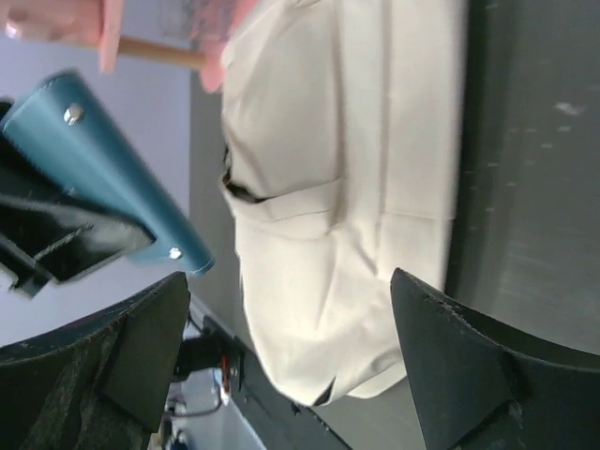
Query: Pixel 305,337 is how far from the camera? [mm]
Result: approx. 328 millimetres
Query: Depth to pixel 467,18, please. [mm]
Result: approx. 248 millimetres
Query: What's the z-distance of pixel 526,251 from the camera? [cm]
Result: approx. 22.0 centimetres
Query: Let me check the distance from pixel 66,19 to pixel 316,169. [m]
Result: approx. 0.430 metres
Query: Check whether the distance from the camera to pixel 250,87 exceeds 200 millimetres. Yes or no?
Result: yes
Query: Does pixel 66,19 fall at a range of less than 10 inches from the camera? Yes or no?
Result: no
